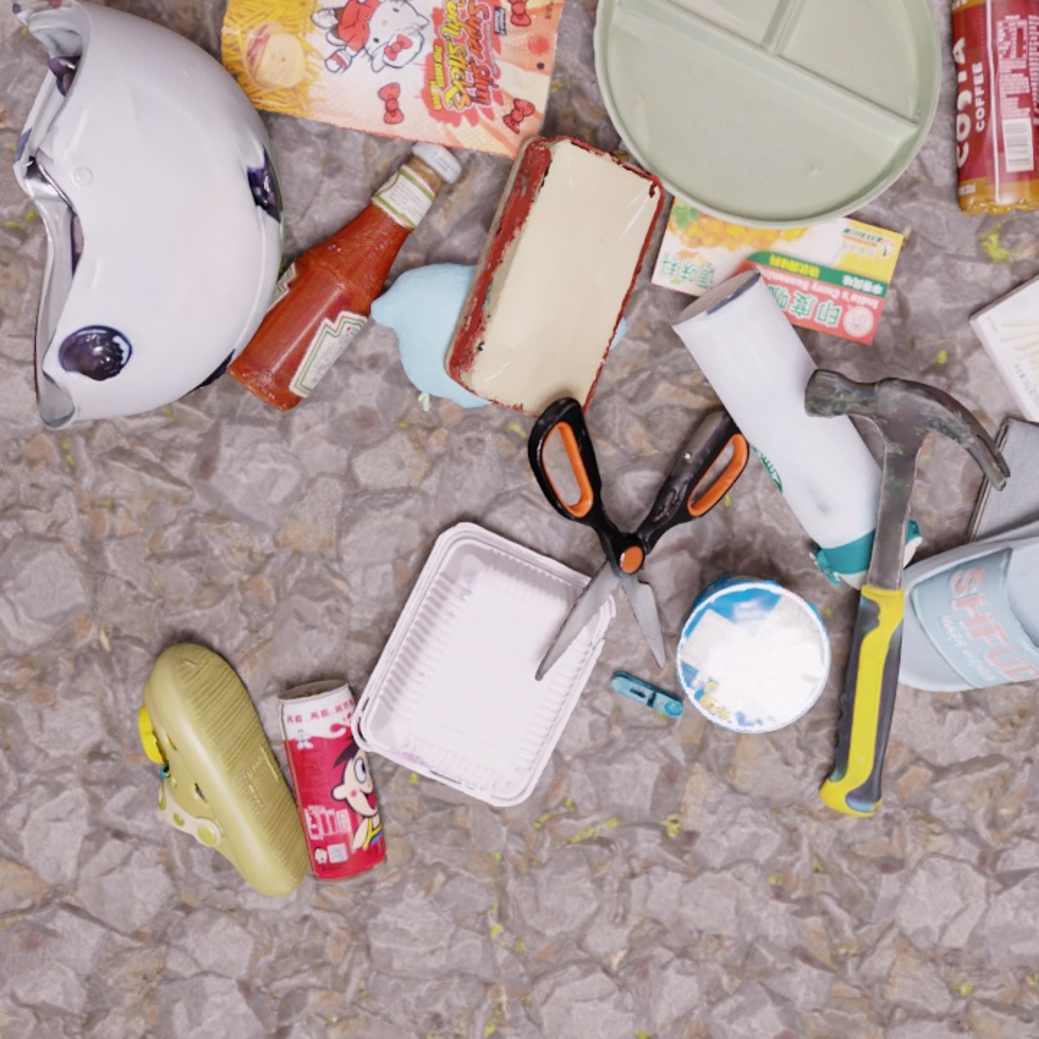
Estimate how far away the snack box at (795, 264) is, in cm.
89.6
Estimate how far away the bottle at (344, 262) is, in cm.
88.3
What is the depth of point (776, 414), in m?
0.84
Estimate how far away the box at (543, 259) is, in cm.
83.1
